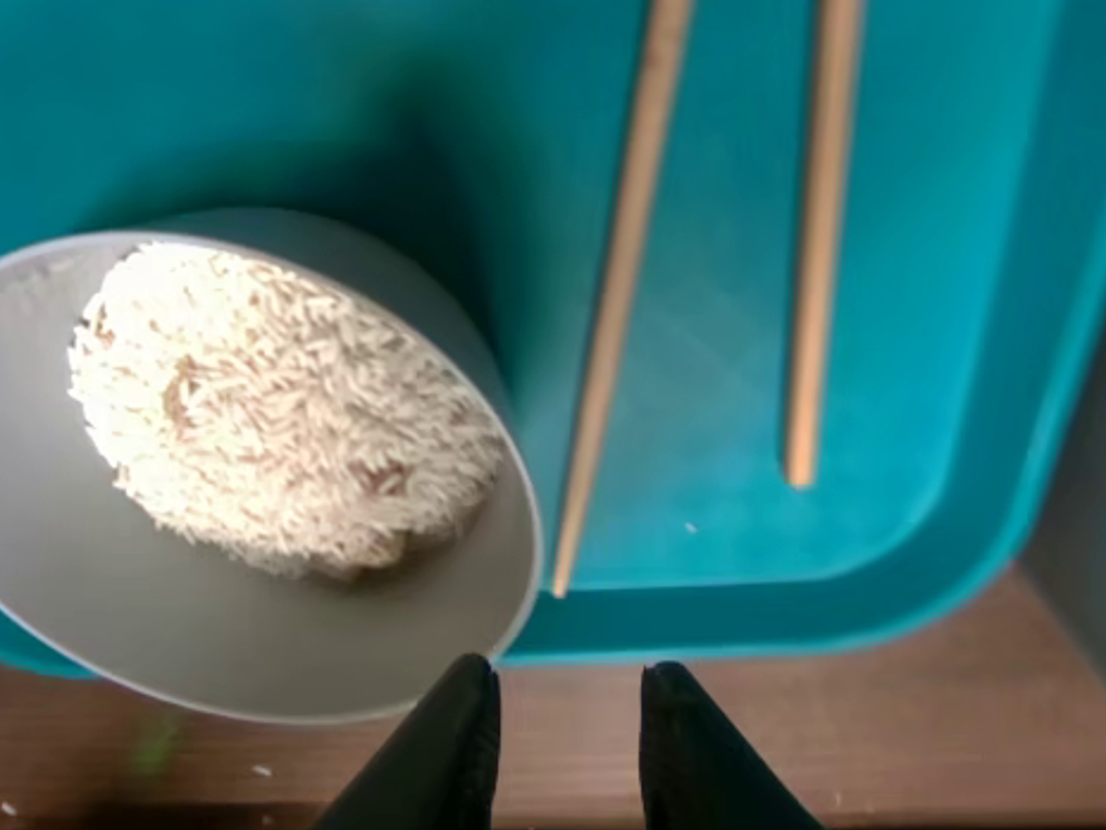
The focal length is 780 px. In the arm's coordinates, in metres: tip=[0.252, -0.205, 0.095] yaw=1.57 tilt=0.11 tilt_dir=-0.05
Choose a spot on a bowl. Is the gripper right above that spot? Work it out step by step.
Bowl: at (249, 645)
Spot straight below the gripper: (572, 340)
Gap right in the picture: about -0.079 m
Gap up in the picture: about -0.070 m
Picture right, in the arm's axes = (cos(yaw), sin(yaw)) = (cos(1.57), sin(1.57)) = (0.001, 1.000)
Picture up, in the arm's axes = (-sin(yaw), cos(yaw)) = (-1.000, 0.001)
Move = gap right * picture right + gap up * picture up = -0.079 * (0.001, 1.000) + (-0.070) * (-1.000, 0.001) = (0.070, -0.079) m
Target = tip + move = (0.252, -0.205) + (0.070, -0.079) = (0.322, -0.284) m
Length of the move = sqrt(0.070^2 + (-0.079)^2) = 0.106 m
Lined up (within 0.02 m)? 0.106 >= 0.02, so no
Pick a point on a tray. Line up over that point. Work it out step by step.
Tray: at (48, 110)
Spot straight below the gripper: (572, 340)
Gap right in the picture: about -0.104 m
Gap up in the picture: about 0.049 m
Picture right, in the arm's axes = (cos(yaw), sin(yaw)) = (cos(1.57), sin(1.57)) = (0.001, 1.000)
Picture up, in the arm's axes = (-sin(yaw), cos(yaw)) = (-1.000, 0.001)
Move = gap right * picture right + gap up * picture up = -0.104 * (0.001, 1.000) + 0.049 * (-1.000, 0.001) = (-0.049, -0.104) m
Target = tip + move = (0.252, -0.205) + (-0.049, -0.104) = (0.203, -0.309) m
Length of the move = sqrt((-0.049)^2 + (-0.104)^2) = 0.115 m
Lined up before moving (within 0.02 m)? 0.115 >= 0.02, so no
